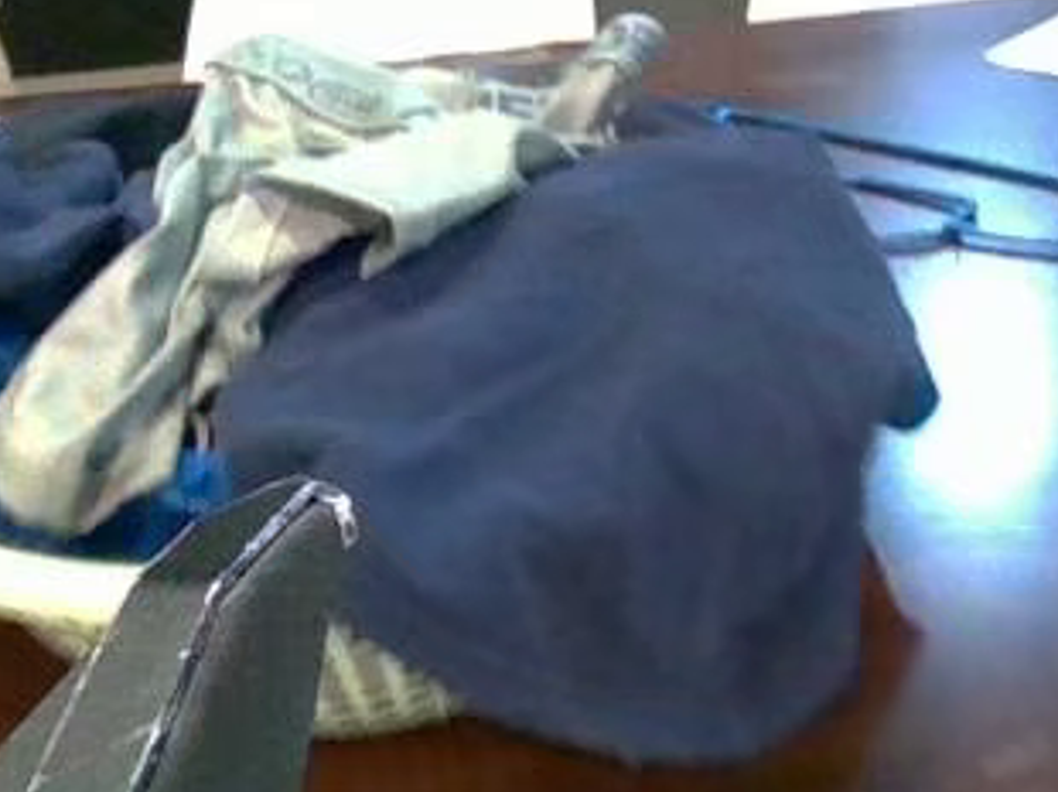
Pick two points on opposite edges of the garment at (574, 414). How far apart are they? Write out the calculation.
Physical span ≈ 15.3 cm
Edge pixels: (495, 211), (710, 758)
Span in the image = √((710 − 495)² + (758 − 211)²) = 588 px
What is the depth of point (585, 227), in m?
0.358
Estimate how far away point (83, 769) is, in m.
0.074
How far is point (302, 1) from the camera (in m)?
1.019
